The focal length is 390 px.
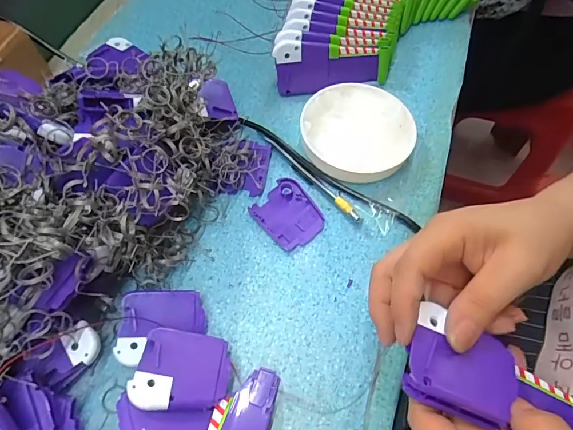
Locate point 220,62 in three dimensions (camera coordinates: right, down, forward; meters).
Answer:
(-0.074, -0.171, 0.440)

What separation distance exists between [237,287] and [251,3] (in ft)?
1.163

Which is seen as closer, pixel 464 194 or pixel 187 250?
pixel 187 250

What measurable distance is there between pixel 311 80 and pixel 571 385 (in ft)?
1.091

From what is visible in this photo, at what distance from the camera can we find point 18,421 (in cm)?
24.2

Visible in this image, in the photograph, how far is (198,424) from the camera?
26.0 cm

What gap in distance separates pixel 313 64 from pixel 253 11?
130 millimetres

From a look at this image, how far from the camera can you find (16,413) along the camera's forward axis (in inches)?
9.52

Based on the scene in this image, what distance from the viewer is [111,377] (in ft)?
0.951

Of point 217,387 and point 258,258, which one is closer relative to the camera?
point 217,387

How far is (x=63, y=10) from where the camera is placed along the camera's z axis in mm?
1566

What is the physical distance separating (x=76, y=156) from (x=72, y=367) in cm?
14.6

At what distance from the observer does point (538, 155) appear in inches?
33.61

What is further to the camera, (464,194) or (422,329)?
(464,194)

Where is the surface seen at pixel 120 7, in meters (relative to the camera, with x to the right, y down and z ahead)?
(-0.202, -0.252, 0.477)

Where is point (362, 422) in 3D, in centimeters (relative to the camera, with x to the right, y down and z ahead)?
(5.4, 14.7, 27.9)

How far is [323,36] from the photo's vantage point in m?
0.398

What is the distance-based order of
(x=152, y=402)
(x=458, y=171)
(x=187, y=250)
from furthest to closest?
(x=458, y=171)
(x=187, y=250)
(x=152, y=402)

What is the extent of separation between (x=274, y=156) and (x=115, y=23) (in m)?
0.266

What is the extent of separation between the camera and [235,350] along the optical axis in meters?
0.301

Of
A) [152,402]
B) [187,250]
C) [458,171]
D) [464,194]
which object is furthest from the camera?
[458,171]

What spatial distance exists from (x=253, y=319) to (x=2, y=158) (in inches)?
8.45

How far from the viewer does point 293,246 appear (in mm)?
339
